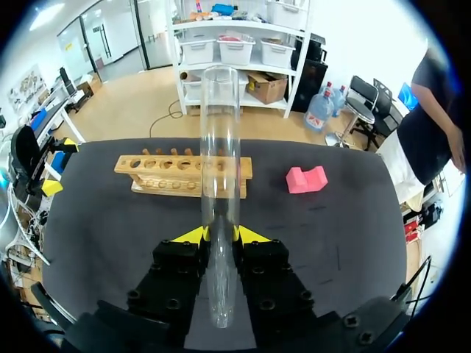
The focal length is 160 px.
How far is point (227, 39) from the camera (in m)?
0.880
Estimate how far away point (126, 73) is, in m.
2.653
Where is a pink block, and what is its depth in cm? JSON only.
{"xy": [316, 178], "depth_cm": 28.5}
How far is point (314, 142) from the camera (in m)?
1.429
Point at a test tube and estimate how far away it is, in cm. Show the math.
Position in the image: (219, 82)
Edge pixels: (201, 196), (239, 196)
Size in the image = 239 − 201 = 38 px
True size ≈ 2.3 cm
Distance = focal length × true size ÷ size in the image = 160 × 2.3 ÷ 38 = 9.7 cm
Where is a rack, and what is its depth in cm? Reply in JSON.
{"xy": [255, 64], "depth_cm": 111.9}
